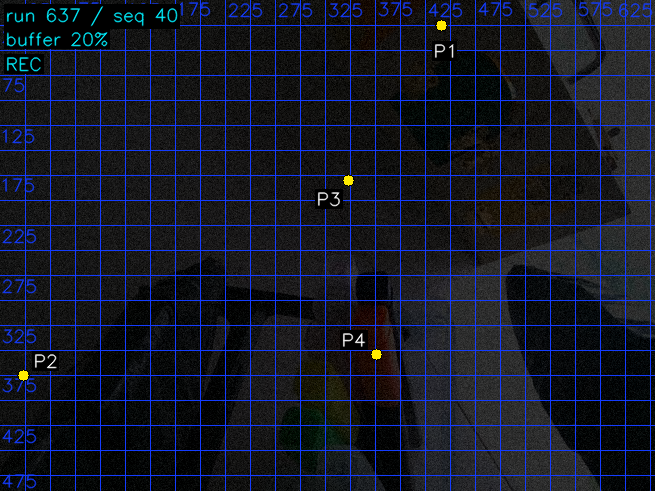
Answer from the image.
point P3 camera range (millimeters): 271
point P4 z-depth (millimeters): 103
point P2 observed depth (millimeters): 111
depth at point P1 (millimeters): 260
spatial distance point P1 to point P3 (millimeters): 118
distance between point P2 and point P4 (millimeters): 99
